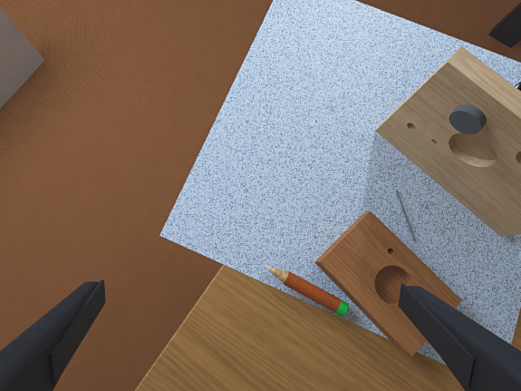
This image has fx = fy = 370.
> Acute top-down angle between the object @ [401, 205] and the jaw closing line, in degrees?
74 deg
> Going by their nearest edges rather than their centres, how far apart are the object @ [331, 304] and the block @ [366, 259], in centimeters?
0.7 cm
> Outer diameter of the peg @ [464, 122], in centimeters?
3.2 cm
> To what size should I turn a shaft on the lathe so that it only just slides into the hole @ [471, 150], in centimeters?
5.1 cm
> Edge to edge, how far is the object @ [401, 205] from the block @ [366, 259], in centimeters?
2.2 cm
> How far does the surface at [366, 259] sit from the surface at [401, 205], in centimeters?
9.8 cm
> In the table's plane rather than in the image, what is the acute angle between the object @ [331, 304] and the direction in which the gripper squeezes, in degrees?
28 deg
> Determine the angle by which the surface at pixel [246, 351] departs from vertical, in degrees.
90 deg
